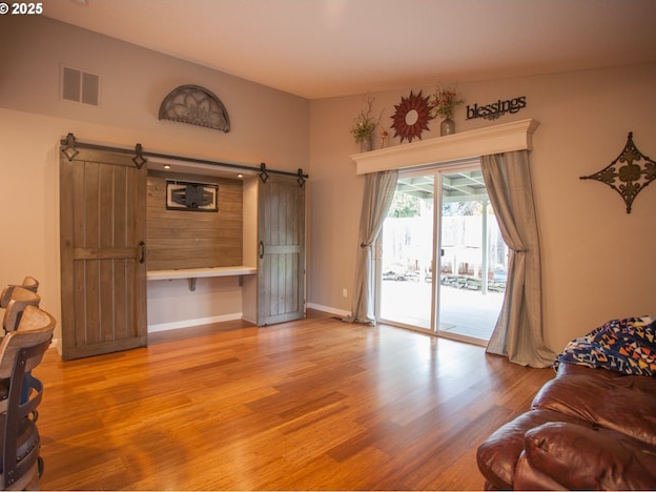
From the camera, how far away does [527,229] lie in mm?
3897

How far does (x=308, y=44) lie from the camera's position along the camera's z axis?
3.97 metres

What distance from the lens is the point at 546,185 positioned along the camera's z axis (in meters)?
3.82

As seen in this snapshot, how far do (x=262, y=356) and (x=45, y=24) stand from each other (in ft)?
13.9

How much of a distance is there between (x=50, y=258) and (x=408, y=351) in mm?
4115

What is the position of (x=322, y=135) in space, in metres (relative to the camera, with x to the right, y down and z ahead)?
(-0.10, -1.88, 6.20)

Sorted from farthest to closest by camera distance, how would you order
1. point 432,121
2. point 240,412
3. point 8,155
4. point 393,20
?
point 432,121
point 8,155
point 393,20
point 240,412

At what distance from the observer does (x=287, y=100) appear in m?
6.04

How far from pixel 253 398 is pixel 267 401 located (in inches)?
4.8

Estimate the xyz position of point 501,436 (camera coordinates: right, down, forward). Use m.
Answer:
(0.75, 0.83, 1.58)

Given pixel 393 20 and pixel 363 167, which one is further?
pixel 363 167

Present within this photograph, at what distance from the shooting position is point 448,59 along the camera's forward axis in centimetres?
385

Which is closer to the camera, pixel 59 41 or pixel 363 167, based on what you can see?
pixel 59 41

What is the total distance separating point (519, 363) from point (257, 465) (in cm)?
294

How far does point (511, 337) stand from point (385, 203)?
2.37 meters

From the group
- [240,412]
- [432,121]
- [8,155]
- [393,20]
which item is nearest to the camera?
[240,412]

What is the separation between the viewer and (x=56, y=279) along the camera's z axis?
13.3ft

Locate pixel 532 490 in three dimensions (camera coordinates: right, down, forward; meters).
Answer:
(0.68, 0.81, 1.20)

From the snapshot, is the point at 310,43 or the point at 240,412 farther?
the point at 310,43

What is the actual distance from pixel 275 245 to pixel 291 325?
3.90ft

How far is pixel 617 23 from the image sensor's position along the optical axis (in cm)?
269

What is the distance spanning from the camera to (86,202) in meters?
3.84

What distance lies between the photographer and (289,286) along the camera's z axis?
557 cm
